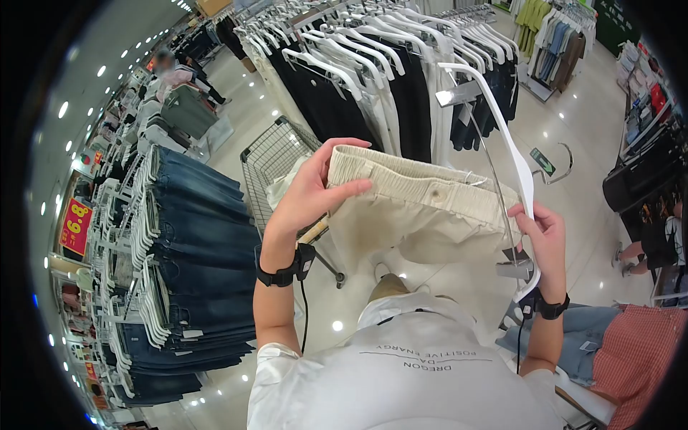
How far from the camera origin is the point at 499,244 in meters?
0.296

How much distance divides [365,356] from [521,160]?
342 mm

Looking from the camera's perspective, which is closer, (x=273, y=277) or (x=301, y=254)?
(x=273, y=277)

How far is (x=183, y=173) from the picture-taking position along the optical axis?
1097 mm

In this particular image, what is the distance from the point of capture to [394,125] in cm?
52.3

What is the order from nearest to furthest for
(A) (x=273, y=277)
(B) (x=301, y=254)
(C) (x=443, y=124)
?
(A) (x=273, y=277) → (B) (x=301, y=254) → (C) (x=443, y=124)

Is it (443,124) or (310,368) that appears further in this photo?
(443,124)

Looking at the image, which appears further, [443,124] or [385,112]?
[443,124]

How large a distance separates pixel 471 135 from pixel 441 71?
1.601 ft

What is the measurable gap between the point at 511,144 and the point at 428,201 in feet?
0.477

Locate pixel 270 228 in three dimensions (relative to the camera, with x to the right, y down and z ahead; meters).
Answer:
(-0.129, 0.005, 0.279)

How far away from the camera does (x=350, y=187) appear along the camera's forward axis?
0.271 m

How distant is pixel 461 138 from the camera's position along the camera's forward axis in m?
0.900

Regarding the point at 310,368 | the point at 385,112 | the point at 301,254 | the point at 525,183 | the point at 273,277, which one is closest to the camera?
the point at 525,183

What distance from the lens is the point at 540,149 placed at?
1.765m

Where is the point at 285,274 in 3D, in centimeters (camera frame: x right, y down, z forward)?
(-13.0, 8.1, 33.2)

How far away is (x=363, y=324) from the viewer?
0.551 meters

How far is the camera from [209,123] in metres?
2.034

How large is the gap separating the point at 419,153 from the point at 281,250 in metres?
0.599

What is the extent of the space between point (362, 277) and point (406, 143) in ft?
3.532

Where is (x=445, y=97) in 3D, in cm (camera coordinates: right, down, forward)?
(10.4, -16.6, 24.1)

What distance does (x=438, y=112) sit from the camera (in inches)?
24.09

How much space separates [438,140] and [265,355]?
0.848 metres
